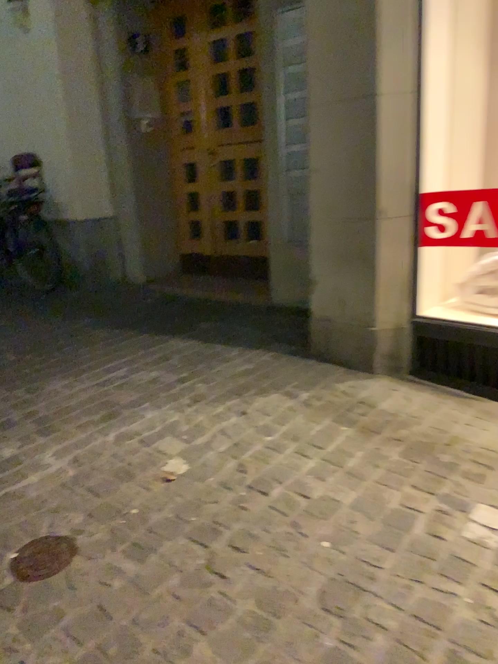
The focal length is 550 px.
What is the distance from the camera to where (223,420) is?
7.69ft

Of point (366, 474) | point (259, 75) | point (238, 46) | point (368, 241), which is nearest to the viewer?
point (366, 474)

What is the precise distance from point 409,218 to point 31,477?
1.99 meters

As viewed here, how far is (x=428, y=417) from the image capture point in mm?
2316

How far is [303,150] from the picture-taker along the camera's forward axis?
10.4 ft

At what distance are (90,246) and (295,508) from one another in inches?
129

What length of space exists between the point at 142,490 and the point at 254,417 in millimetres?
633

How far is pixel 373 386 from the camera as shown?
260 centimetres

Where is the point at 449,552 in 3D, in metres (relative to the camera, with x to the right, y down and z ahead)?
(0.57, 0.65, 1.56)

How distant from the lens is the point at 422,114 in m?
2.66

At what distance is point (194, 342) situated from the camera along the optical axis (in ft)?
10.7

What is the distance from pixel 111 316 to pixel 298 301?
4.36 ft

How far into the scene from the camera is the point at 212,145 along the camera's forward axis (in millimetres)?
4258

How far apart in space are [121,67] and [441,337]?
3.16 meters

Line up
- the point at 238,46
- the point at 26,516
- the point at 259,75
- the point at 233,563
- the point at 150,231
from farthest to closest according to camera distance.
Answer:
the point at 150,231, the point at 238,46, the point at 259,75, the point at 26,516, the point at 233,563

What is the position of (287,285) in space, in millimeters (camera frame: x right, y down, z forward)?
(262, -258, 3582)

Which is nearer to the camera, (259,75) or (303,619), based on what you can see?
(303,619)

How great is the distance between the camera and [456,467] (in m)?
1.97

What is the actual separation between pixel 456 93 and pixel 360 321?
1.38 m

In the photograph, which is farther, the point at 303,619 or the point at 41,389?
the point at 41,389

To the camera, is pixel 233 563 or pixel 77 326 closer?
pixel 233 563

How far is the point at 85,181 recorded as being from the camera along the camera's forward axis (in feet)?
14.2

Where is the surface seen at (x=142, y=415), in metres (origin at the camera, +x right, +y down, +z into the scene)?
(-0.46, 0.40, 2.41)
